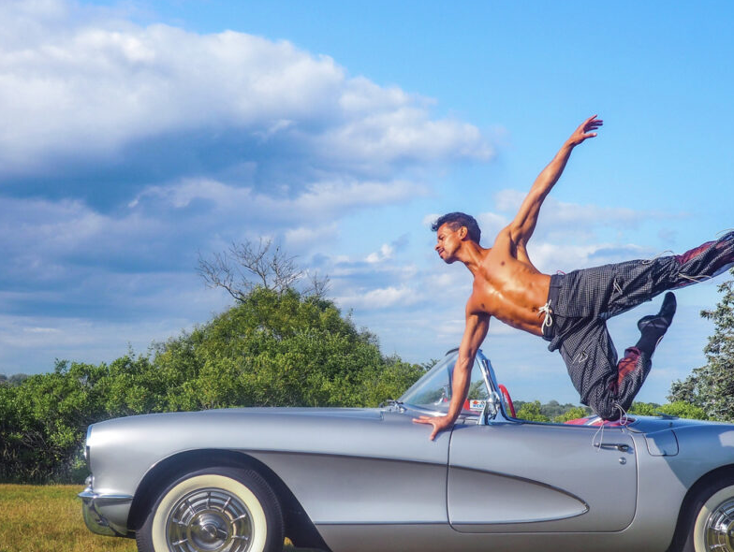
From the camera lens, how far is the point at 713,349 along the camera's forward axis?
19.6m

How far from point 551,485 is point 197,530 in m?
1.90

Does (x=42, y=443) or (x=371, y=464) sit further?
(x=42, y=443)

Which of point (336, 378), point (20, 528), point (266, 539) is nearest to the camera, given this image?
point (266, 539)

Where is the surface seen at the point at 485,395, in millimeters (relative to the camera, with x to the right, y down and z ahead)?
(697, 704, 5255)

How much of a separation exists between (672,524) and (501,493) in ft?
3.23

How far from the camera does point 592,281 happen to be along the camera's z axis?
197 inches

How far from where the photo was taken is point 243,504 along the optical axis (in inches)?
188

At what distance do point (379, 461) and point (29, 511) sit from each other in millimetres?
4949

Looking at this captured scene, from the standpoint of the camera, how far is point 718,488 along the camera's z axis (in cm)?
486

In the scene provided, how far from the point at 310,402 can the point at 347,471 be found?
10.6 meters

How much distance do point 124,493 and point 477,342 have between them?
2.13 m

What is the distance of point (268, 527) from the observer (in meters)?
4.70

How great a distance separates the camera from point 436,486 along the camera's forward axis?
4.73 meters

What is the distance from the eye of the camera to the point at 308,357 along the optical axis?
60.5 ft

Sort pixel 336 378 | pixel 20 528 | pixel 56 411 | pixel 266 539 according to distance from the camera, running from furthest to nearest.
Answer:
1. pixel 336 378
2. pixel 56 411
3. pixel 20 528
4. pixel 266 539

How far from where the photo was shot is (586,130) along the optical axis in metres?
5.22

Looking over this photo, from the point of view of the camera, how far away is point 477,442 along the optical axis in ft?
15.8

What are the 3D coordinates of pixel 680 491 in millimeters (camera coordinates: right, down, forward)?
(1724, 1190, 4810)

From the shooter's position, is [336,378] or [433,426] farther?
[336,378]

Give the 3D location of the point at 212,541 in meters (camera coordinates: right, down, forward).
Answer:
(-0.81, 1.40, 4.77)

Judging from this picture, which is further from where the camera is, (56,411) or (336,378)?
(336,378)

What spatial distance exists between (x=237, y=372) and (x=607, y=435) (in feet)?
38.6
